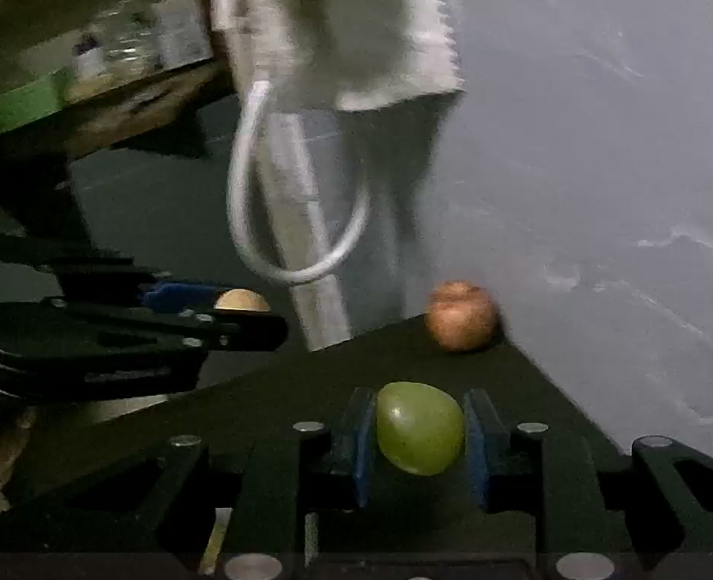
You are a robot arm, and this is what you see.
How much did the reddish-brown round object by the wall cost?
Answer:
I can't tell from the photo.
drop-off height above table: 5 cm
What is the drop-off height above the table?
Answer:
5 cm
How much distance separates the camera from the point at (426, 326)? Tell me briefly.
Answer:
It's about 57.0 centimeters away.
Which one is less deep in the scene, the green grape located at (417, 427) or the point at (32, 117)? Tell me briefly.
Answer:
The green grape located at (417, 427), I think.
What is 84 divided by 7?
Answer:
12
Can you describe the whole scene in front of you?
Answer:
My gripper is holding a green, rounded object above a dark surface, with a reddish-brown round object near a grey wall. Another black gripper reaches in from the left, close to a pale round object. A white cable loops down below a hanging pale cloth, and a cluttered shelf is at the upper left.
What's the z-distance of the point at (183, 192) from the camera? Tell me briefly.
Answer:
Estimated at 108.9 centimeters.
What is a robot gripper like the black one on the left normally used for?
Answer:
It is normally used for grasping, holding and moving objects.
